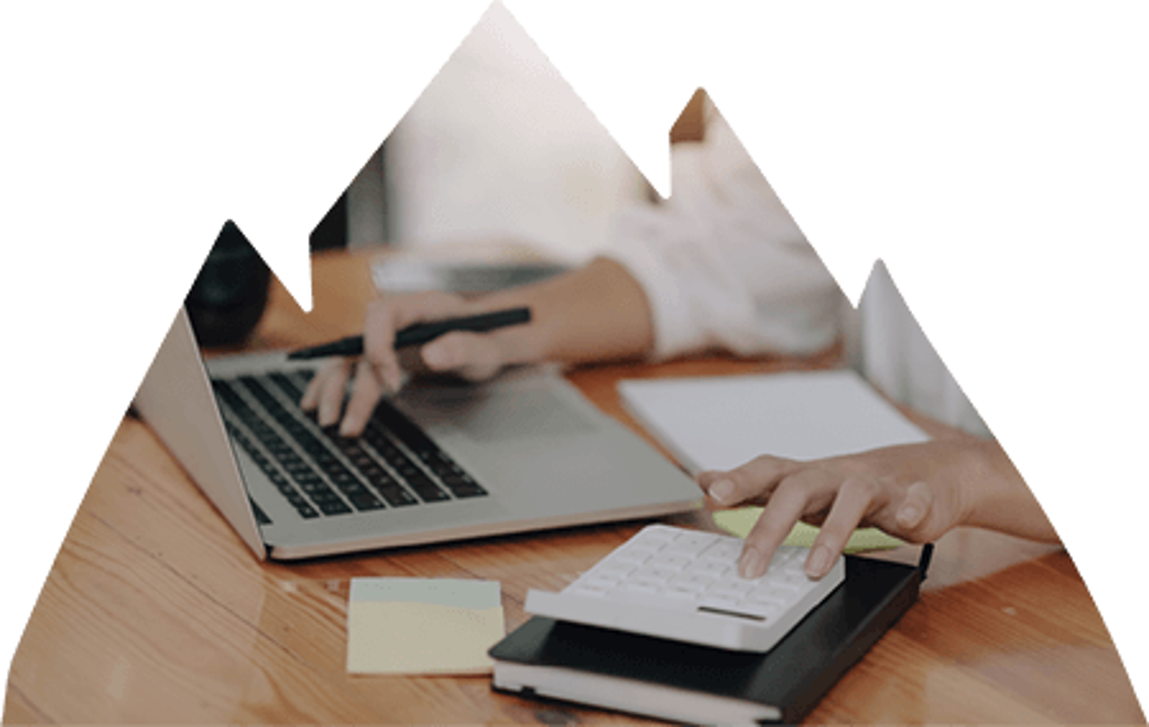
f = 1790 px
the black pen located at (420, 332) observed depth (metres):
1.17
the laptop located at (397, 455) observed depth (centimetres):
108
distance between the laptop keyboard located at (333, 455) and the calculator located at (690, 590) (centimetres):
30
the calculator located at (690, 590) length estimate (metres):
0.15
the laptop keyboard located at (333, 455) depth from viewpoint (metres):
1.08
